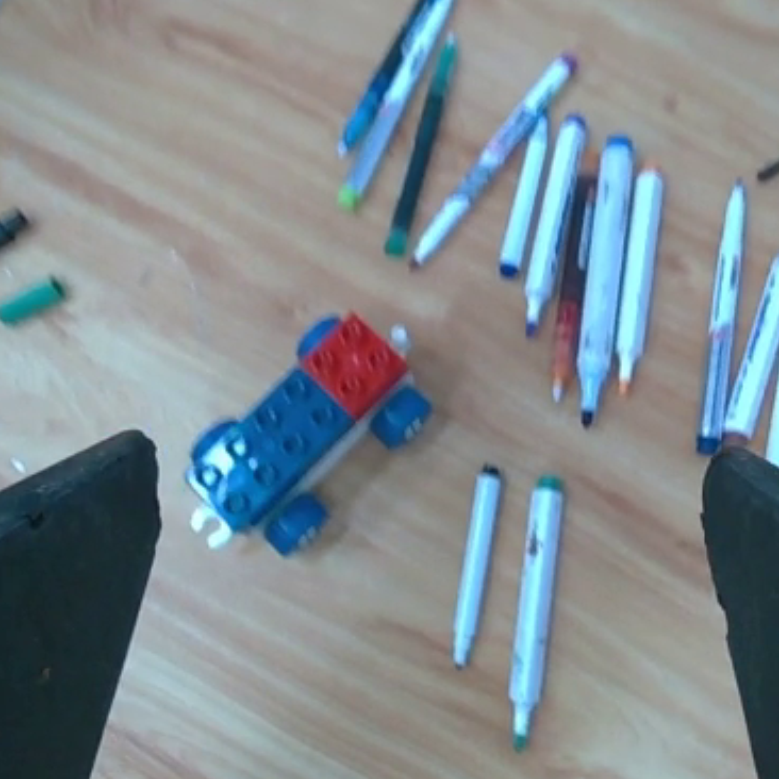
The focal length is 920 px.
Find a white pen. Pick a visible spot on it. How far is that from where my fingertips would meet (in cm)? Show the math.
Where the fingertips would meet: pixel (428, 461), depth ≈ 14.9 cm
White pen: pixel (645, 194), depth ≈ 42.3 cm
Ahead = object depth - fingertip depth = 42.3 - 14.9 = 27.4 cm
Right of the fingertips ≈ 8.9 cm
Down from the fingertips ≈ -9.0 cm
Distance = sqrt(ahead^2 + right^2 + down^2) = sqrt(27.4^2 + 8.9^2 + (-9.0)^2) = 30.2 cm
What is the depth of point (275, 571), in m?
0.396
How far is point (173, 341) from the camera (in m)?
0.427
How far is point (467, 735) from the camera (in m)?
0.374
